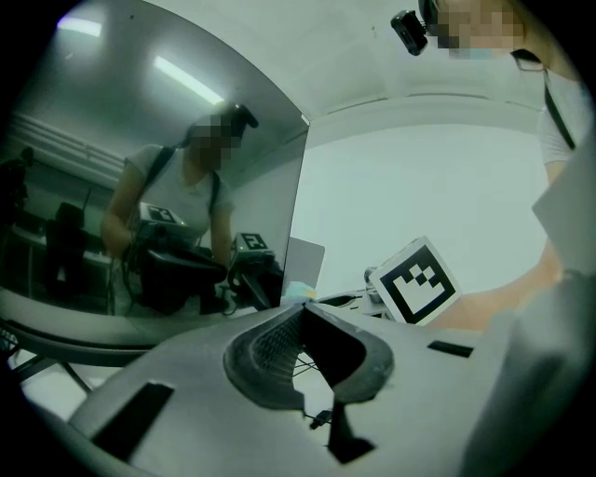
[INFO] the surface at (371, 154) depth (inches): 53.9
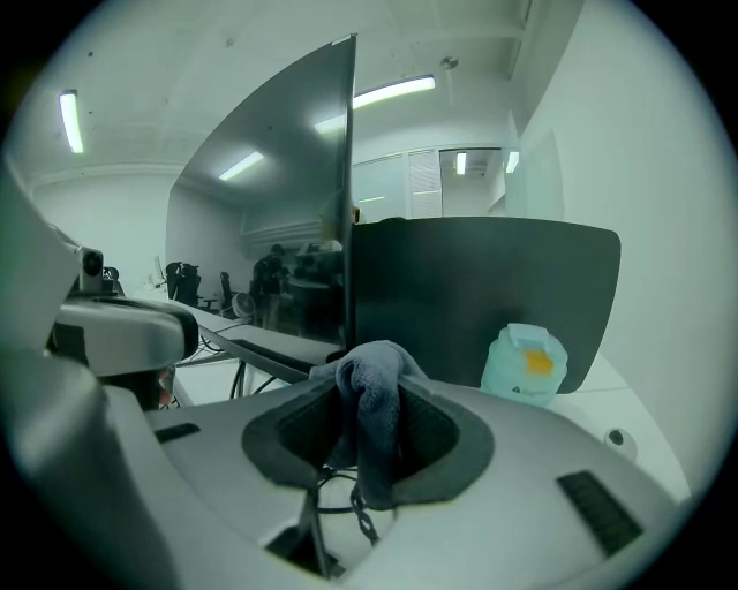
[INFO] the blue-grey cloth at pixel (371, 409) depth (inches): 3.0
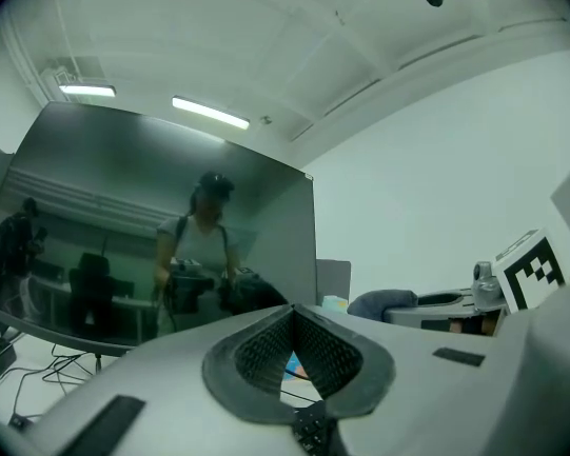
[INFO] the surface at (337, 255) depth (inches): 68.4
